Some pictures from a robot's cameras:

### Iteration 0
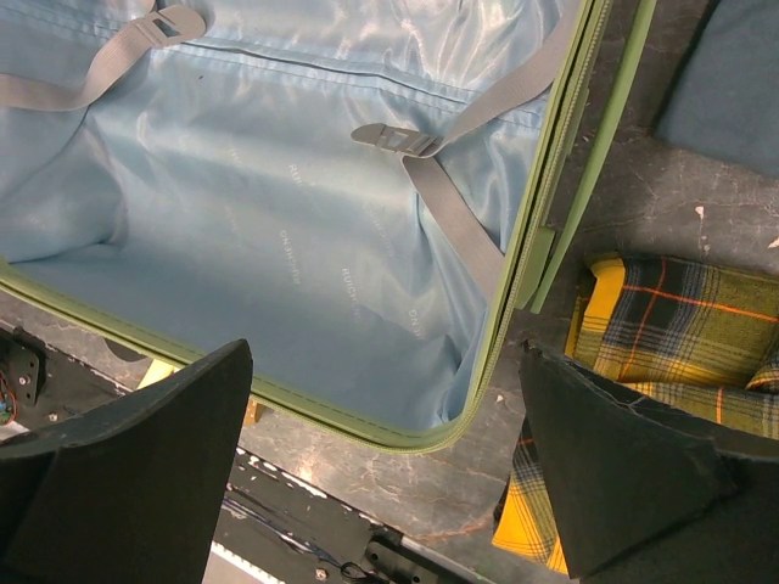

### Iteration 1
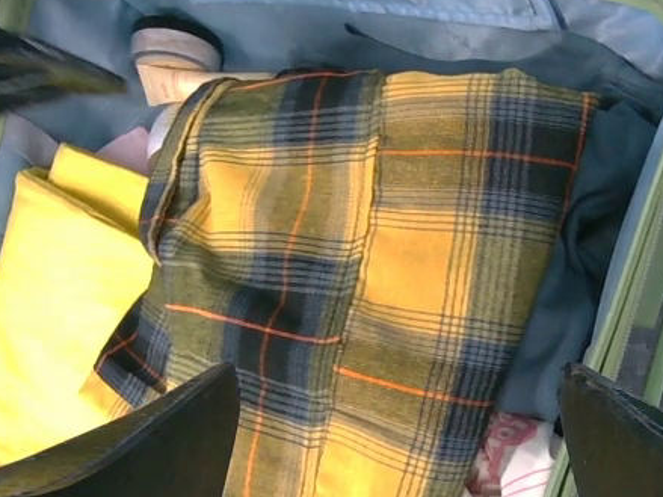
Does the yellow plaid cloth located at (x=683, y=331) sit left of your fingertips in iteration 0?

No.

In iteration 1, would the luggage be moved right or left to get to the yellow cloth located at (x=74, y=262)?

Left.

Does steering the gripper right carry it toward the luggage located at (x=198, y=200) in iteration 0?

No.

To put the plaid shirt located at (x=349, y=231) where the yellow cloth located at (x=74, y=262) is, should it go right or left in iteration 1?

Left.

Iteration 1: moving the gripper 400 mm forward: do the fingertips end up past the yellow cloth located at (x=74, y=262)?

Yes.

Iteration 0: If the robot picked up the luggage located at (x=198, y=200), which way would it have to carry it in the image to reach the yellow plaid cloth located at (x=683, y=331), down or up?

Down.

